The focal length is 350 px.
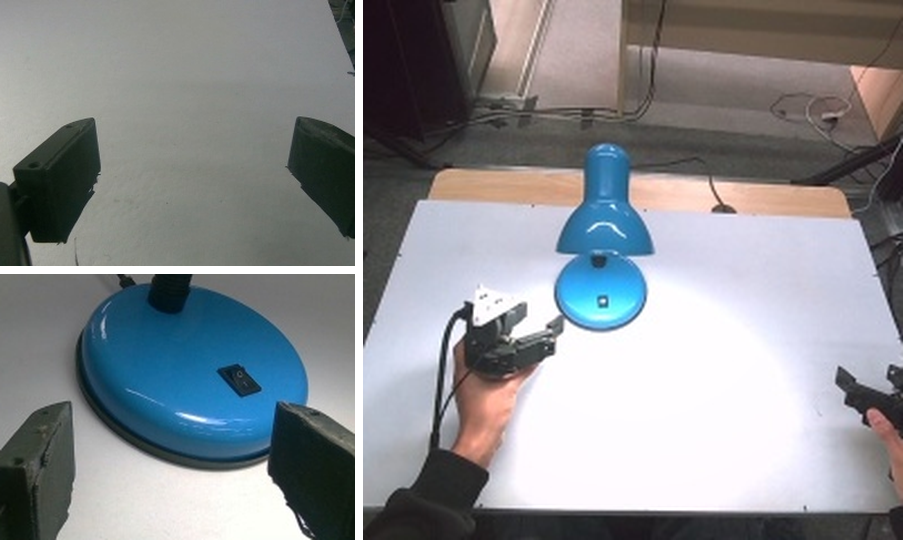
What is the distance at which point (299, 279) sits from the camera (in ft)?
1.205

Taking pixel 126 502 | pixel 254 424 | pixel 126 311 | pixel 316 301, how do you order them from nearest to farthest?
pixel 126 502, pixel 254 424, pixel 126 311, pixel 316 301

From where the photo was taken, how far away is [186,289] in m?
0.217

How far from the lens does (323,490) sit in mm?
82

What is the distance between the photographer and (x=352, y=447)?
0.077m

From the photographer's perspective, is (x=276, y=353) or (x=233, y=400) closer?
(x=233, y=400)

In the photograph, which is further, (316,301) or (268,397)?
(316,301)

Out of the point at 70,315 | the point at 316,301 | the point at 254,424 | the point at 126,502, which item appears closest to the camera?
the point at 126,502

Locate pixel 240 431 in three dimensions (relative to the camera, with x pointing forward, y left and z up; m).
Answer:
(0.176, -0.031, -0.012)

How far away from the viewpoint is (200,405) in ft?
0.578

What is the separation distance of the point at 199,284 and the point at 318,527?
260 mm

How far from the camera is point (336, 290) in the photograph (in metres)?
0.373

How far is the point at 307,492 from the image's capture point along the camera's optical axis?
0.087 metres

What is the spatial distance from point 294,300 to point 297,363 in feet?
0.445

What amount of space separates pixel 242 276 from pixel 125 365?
0.206 m

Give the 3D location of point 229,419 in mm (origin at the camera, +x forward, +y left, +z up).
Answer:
(176, -25, -7)

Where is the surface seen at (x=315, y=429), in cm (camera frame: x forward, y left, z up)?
(8.5, -3.2, -0.5)

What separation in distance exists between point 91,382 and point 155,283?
0.251ft

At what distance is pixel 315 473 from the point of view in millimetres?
85

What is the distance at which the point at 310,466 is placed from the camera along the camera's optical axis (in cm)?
8.6

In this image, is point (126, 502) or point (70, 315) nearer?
point (126, 502)

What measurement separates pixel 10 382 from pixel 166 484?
9.9 centimetres

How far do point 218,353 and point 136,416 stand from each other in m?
0.067
